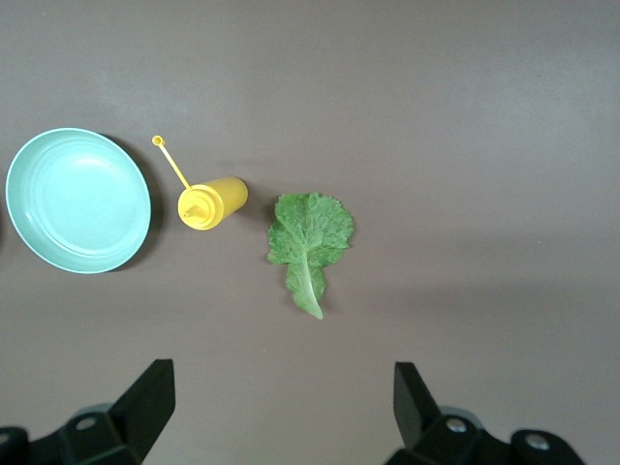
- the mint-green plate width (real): 198 mm
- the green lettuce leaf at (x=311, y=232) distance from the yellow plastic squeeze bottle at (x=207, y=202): 173 mm
